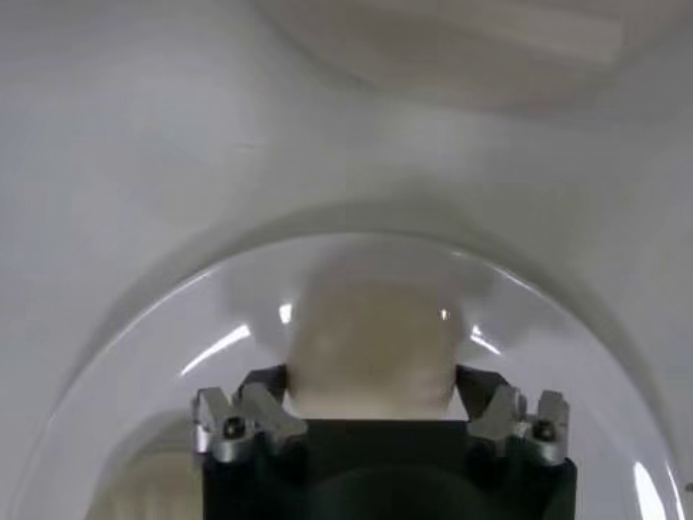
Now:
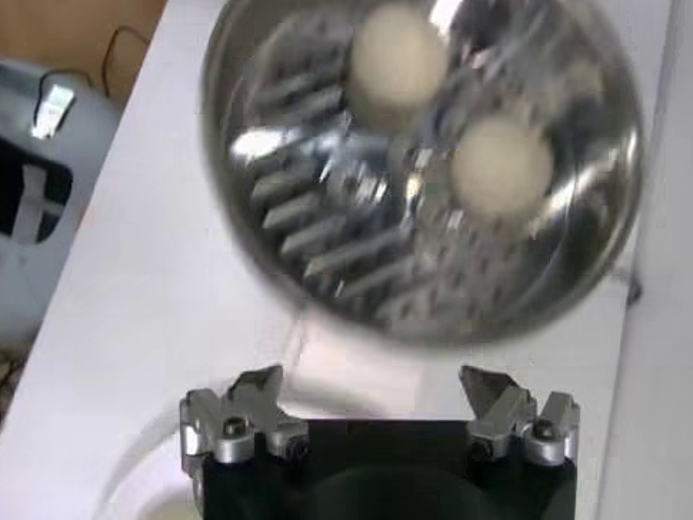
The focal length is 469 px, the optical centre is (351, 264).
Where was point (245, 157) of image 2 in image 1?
out of view
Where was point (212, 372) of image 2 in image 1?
[208, 213]
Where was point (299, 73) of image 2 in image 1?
out of view
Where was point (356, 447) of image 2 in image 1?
on the gripper
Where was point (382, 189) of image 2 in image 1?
out of view
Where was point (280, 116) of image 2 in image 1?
out of view
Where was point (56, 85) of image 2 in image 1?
out of view
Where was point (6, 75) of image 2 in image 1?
out of view
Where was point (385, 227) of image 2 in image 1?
out of view
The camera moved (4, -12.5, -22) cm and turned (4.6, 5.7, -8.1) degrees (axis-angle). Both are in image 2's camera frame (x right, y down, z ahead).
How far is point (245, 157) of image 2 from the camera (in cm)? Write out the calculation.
Match in image 1: out of view, so can't triangulate
Depth by eye ≈ 35.0 cm
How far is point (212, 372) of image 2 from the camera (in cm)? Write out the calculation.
Match in image 1: (208, 213)
Lens distortion: small
Without the rotation = (208, 213) rotated by (-4.6, -5.7, 8.1) degrees = (163, 226)
Shift in y = 226 - 372 = -146 px
Pixels from centre = 226 - 264 = -38 px
Depth = (focal length · move down - pixels from centre · move ahead) / shift = (469 · (-12.5) - (-38) · (-22)) / (-146) = (-5862.5 - 836) / (-146) = -6698.5 / (-146) = 45.9 cm
